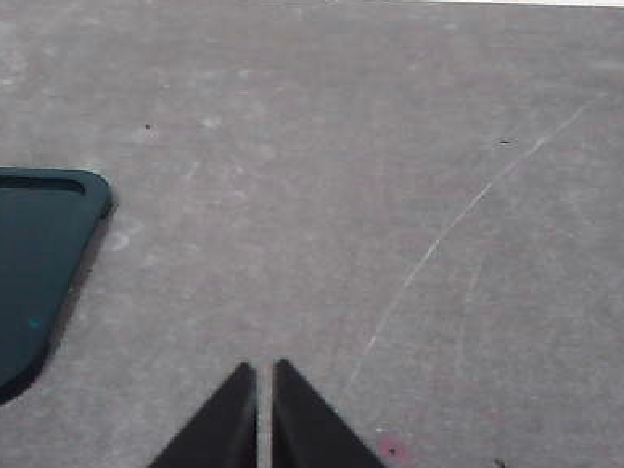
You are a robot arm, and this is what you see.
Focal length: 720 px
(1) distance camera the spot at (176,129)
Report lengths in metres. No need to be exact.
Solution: 0.45 m
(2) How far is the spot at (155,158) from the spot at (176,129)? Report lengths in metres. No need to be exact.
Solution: 0.04 m
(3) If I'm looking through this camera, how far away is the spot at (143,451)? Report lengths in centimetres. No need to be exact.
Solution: 25 cm
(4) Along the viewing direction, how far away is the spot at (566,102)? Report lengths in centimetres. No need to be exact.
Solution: 51 cm
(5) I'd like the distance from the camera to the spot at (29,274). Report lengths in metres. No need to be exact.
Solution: 0.32 m
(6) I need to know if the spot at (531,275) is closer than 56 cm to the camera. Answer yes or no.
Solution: yes
